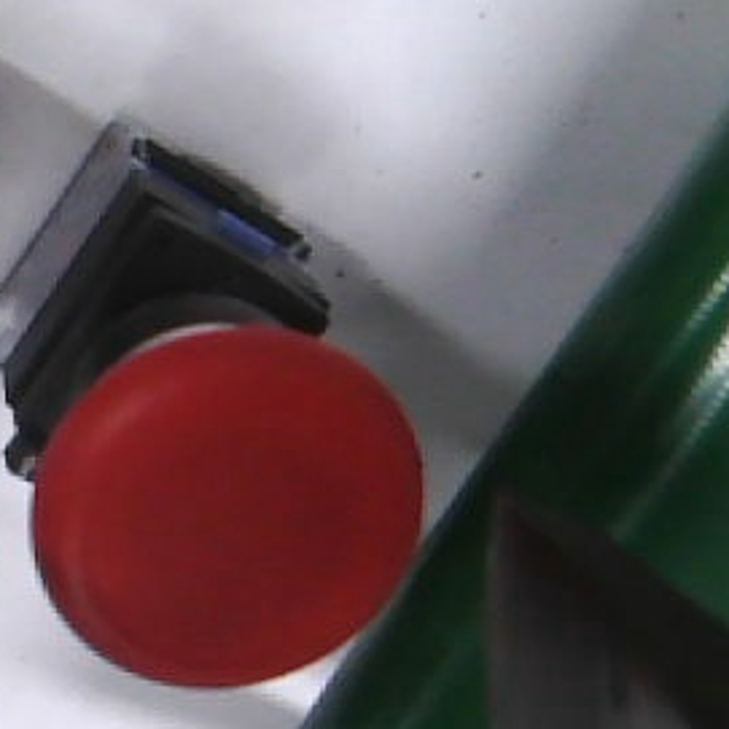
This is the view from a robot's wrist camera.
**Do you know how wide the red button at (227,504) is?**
4 centimeters

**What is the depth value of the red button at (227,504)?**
12 centimeters

